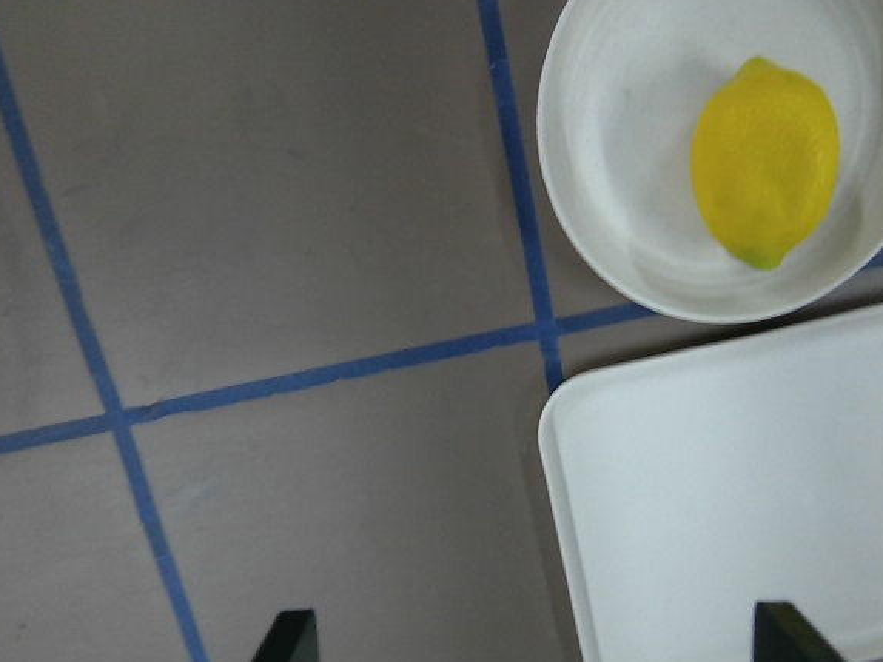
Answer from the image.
Would you mind estimating how wide the lemon is? I need it in inches. Tell me briefly. Close to 3.0 in.
